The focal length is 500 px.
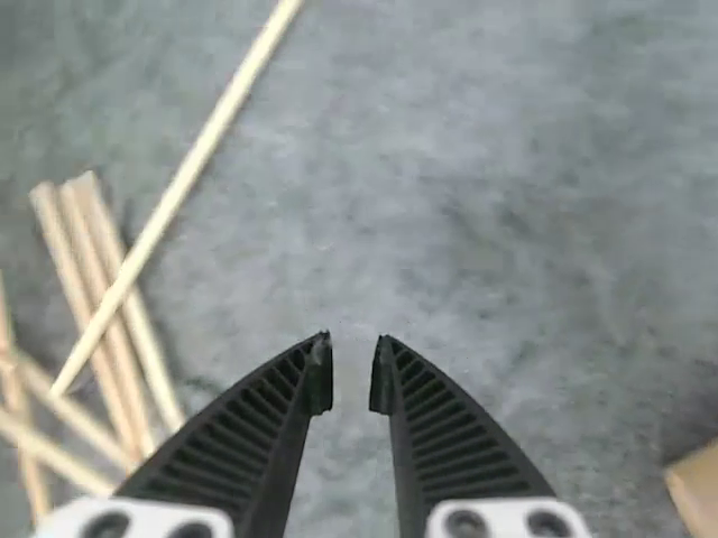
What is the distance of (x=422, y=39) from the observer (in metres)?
0.203

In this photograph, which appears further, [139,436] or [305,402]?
[139,436]

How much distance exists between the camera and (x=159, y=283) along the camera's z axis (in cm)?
20.2

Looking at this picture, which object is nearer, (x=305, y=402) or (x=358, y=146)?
(x=305, y=402)

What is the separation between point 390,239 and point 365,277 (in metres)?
0.018

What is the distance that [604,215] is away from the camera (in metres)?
0.202

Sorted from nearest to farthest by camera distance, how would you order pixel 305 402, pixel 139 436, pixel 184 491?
pixel 184 491, pixel 305 402, pixel 139 436

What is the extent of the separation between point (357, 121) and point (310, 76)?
26 millimetres

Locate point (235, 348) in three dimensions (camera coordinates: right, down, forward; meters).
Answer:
(-0.054, 0.031, 0.202)

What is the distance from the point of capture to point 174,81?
203mm

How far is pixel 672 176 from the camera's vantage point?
0.664ft

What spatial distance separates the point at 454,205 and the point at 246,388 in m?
0.125

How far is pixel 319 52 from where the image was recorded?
0.666ft

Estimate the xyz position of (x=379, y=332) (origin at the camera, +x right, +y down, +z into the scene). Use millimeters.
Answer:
(4, 25, 203)

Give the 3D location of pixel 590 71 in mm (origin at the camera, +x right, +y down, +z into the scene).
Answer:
(88, -79, 203)

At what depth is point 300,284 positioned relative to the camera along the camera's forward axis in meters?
0.202

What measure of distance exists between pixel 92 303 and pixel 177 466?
0.471 feet

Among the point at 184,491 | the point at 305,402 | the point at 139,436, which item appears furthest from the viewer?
the point at 139,436

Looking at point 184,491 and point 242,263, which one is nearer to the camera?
point 184,491

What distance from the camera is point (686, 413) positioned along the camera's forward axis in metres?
0.202

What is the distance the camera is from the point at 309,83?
203 mm

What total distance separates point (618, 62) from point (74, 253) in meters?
0.230

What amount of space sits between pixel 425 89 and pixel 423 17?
0.029 meters
